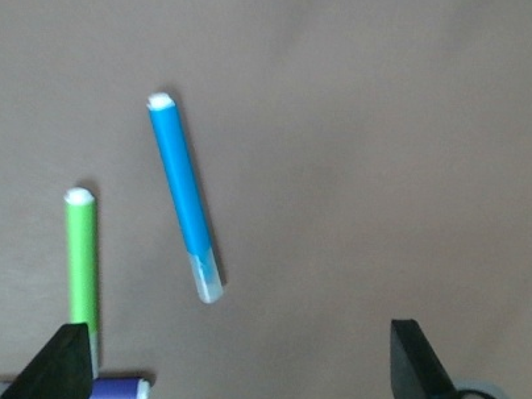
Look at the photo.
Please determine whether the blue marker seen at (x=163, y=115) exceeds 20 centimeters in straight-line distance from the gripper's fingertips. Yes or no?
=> no
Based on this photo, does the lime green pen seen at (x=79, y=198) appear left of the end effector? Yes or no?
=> yes
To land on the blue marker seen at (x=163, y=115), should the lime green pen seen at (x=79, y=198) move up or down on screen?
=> up
